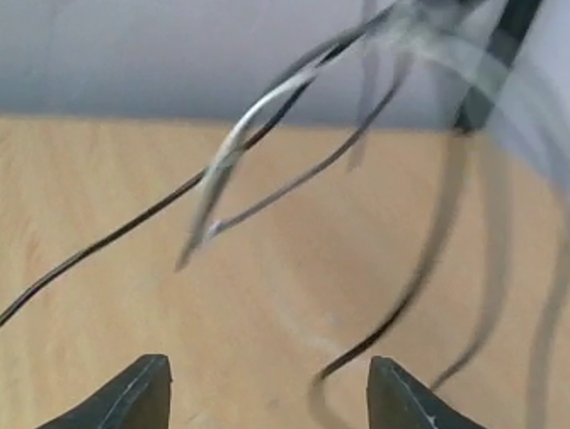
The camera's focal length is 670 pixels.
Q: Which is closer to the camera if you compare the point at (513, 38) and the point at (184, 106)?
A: the point at (184, 106)
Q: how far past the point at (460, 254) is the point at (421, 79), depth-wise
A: roughly 0.259 m
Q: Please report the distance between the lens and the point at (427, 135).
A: roughly 0.798 m
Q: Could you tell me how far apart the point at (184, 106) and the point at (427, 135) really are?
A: roughly 0.284 m
